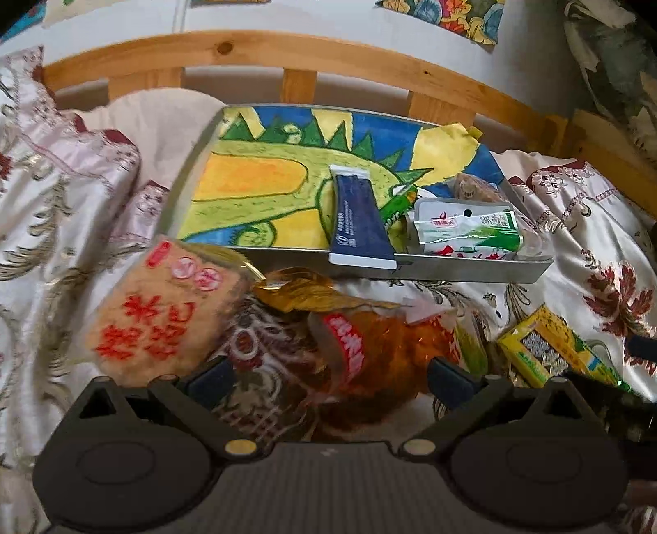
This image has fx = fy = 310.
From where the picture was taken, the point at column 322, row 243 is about 251 millimeters away.
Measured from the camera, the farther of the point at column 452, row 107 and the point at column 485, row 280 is the point at column 452, row 107.
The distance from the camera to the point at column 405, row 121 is 361 millimeters.
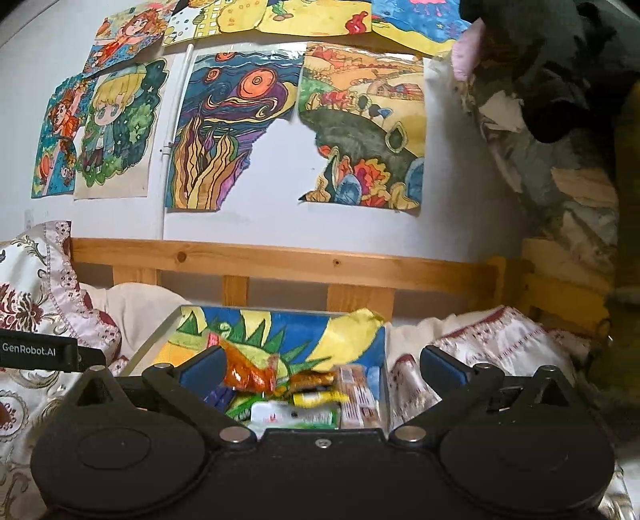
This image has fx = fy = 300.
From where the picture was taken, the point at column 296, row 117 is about 528 millimeters away.
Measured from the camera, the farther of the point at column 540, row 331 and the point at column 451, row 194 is the point at column 451, row 194.
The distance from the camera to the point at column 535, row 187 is 346 millimeters.
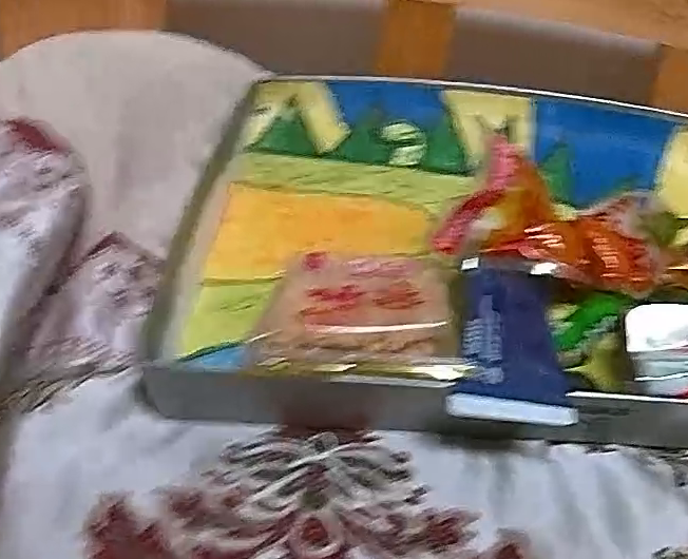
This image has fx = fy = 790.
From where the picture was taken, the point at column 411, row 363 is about 286 millimeters away.
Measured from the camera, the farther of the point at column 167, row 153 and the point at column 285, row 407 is the point at column 167, row 153.
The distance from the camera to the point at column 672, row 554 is 252 millimeters.
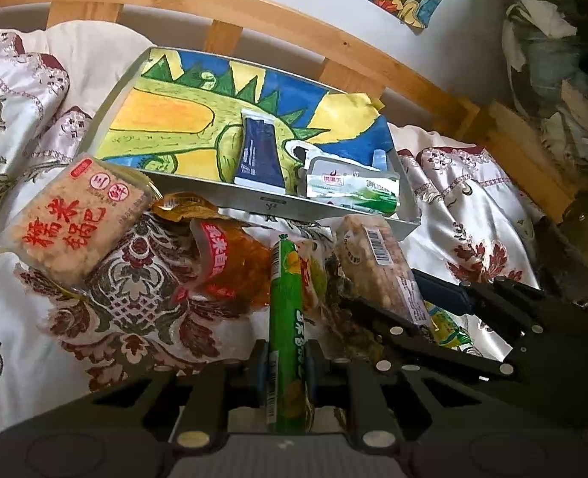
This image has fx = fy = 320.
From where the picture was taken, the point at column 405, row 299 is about 192 millimeters away.
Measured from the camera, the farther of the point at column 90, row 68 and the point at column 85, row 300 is the point at column 90, row 68.
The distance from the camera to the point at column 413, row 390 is 75 millimeters.
